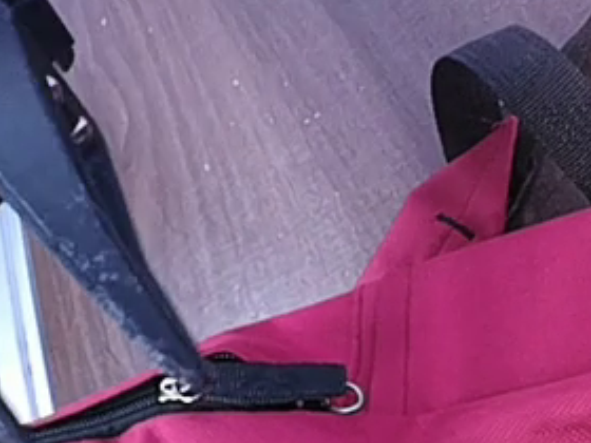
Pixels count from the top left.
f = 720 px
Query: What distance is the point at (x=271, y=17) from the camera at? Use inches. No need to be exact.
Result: The point at (x=271, y=17) sits about 15 inches away.
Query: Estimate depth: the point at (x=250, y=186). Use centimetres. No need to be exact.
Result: That's 34 centimetres.
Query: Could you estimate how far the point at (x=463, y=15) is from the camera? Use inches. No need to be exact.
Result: The depth is 12 inches.
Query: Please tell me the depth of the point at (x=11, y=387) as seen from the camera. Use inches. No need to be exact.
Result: About 15 inches from the camera.
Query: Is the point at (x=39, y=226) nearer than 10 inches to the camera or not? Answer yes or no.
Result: Yes.
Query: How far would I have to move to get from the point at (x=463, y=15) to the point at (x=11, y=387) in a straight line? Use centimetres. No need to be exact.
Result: It's about 31 centimetres.
